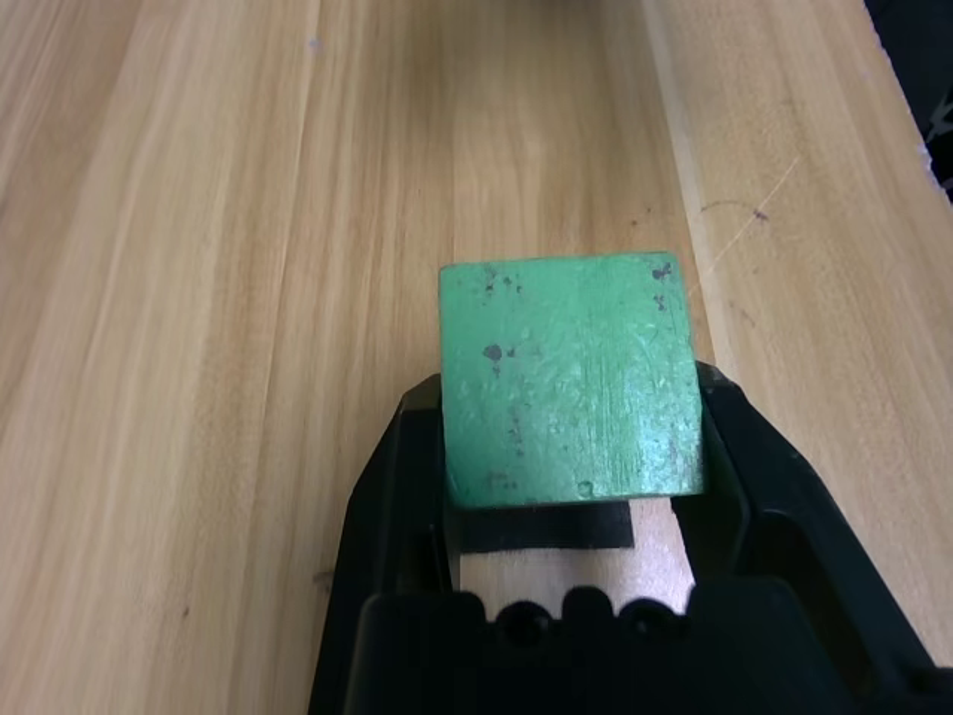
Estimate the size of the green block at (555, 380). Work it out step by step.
Physical span ≈ 4.1 cm
Edge pixels: (442, 388), (695, 372)
Apparent span = √((695 - 442)² + (388 - 372)²) = 254 px
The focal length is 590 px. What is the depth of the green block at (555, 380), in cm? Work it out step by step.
Depth = focal length · physical span / apparent span = 590 · 4.1 / 254 = 9.5 cm
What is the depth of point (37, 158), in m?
0.218
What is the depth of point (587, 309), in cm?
10.0
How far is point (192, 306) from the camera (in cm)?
19.2
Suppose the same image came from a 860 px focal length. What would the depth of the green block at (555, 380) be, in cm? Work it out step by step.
Depth = focal length · physical span / apparent span = 860 · 4.1 / 254 = 13.9 cm
